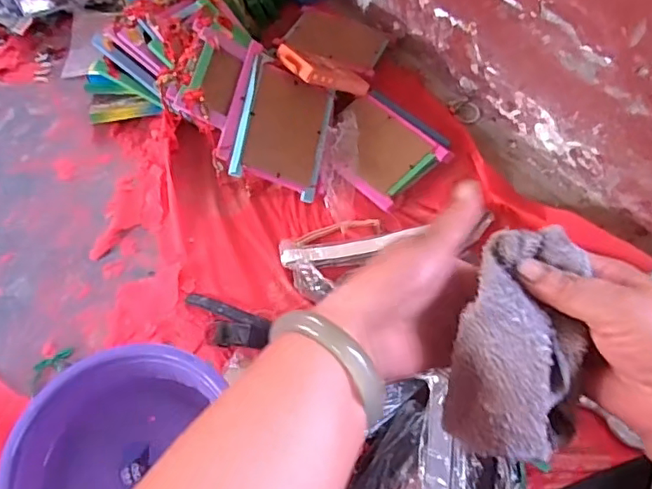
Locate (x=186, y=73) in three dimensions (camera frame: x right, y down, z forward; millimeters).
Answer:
(-235, -288, 947)

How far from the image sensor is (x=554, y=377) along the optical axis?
29.5cm

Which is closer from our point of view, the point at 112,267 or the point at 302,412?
the point at 302,412

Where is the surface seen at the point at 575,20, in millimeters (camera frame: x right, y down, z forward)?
(366, -328, 823)

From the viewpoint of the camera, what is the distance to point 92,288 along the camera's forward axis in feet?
2.909

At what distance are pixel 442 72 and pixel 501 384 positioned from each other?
957mm

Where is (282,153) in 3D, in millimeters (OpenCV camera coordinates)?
(-75, -156, 957)

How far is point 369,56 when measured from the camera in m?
1.155

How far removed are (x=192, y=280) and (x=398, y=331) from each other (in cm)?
65.3

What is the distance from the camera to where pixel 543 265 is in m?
0.305

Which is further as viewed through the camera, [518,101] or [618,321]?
[518,101]

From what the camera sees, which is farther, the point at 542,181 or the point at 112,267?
the point at 542,181

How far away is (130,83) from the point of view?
1054mm

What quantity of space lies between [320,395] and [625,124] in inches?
30.95

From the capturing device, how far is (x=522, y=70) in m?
0.964

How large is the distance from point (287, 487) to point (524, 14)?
866 mm

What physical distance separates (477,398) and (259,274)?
64.3 cm

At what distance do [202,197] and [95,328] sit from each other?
0.290 metres

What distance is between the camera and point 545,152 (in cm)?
101.7

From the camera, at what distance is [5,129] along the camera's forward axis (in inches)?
44.31

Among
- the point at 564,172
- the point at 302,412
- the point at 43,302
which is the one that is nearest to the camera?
the point at 302,412

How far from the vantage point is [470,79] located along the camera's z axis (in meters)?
1.078

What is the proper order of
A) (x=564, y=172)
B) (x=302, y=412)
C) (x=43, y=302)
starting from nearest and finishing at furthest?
(x=302, y=412), (x=43, y=302), (x=564, y=172)
